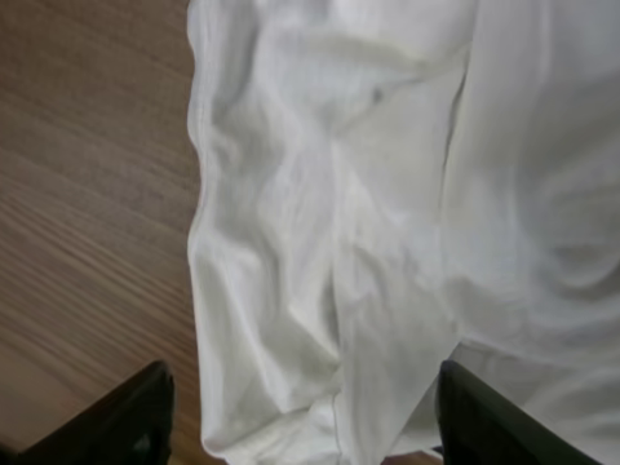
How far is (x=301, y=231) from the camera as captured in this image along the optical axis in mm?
176

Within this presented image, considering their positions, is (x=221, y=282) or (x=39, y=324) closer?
(x=221, y=282)

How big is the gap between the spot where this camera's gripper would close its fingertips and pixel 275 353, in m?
0.12

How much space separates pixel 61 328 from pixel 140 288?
67mm

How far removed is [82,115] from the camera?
0.17 metres

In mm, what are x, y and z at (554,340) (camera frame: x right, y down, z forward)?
(102, 45, 174)

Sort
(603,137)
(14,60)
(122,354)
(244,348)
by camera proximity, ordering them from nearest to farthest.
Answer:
(603,137)
(14,60)
(244,348)
(122,354)

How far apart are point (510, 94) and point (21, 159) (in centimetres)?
20.4

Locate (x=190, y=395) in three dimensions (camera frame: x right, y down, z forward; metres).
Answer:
(-0.069, 0.094, 0.239)

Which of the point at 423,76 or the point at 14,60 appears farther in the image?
the point at 14,60

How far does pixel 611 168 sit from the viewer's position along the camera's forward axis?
5.55 inches

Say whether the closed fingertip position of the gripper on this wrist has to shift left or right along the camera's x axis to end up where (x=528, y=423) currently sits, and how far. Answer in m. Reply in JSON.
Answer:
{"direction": "right", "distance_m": 0.036}

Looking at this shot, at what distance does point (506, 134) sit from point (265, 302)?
0.12 metres

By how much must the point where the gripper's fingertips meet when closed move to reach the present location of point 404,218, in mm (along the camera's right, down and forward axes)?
(38, -39, 69)

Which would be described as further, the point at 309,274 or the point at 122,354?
the point at 122,354

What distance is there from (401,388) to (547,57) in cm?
14.8

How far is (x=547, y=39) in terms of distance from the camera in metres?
0.13

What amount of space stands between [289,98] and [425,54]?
0.160 feet

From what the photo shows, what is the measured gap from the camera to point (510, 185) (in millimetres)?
150

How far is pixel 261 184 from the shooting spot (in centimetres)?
17.0

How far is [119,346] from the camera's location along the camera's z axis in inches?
9.14

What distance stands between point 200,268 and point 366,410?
0.346 ft

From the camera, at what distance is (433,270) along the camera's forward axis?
0.17 m

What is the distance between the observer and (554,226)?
0.504 feet

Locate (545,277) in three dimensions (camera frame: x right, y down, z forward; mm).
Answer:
(92, 17, 163)

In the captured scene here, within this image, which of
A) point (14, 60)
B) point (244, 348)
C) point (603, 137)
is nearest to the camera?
point (603, 137)

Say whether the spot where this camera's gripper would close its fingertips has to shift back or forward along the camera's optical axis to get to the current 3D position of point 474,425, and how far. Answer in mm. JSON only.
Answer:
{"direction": "back", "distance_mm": 20}
